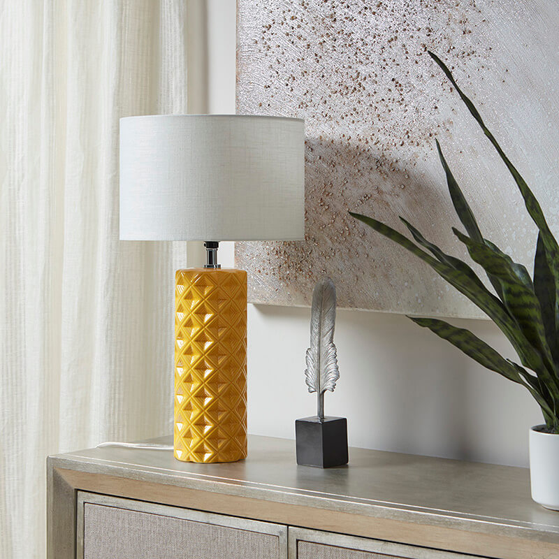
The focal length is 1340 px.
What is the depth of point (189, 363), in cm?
212.6
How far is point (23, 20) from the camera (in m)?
2.329
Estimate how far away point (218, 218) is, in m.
2.056
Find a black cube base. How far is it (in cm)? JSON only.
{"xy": [321, 441], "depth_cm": 206.8}
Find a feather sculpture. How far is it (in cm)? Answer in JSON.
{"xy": [323, 343], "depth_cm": 210.3}
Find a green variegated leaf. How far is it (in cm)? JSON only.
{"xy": [469, 293], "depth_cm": 184.2}
